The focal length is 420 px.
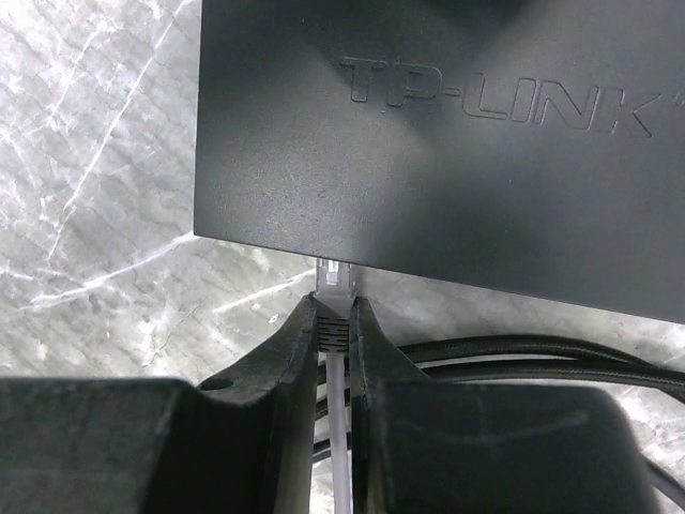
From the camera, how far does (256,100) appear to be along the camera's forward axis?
0.372 ft

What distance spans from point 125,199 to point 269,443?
13.3 cm

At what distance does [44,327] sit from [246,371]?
0.154 m

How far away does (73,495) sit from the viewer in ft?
0.095

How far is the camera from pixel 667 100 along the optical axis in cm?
9.8

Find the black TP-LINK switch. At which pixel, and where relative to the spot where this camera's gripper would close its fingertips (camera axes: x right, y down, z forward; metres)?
(428, 129), offset (0.025, -0.051, -0.041)

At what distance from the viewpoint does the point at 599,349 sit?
13.8cm

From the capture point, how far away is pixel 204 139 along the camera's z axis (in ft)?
0.390

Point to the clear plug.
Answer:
(334, 281)

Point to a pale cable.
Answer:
(337, 429)

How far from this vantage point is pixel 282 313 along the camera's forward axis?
158 mm

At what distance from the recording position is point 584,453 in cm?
3.0

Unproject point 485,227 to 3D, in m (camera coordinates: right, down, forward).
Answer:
(0.036, -0.007, 0.111)

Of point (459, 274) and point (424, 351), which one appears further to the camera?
point (424, 351)

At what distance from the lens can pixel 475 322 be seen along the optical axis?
145mm

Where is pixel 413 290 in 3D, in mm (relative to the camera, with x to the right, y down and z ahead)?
(22, 12, 146)

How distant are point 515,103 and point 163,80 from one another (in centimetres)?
11.7

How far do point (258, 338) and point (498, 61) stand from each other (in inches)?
4.86

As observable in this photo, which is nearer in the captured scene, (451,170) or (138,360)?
(451,170)

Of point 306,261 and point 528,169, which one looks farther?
point 306,261
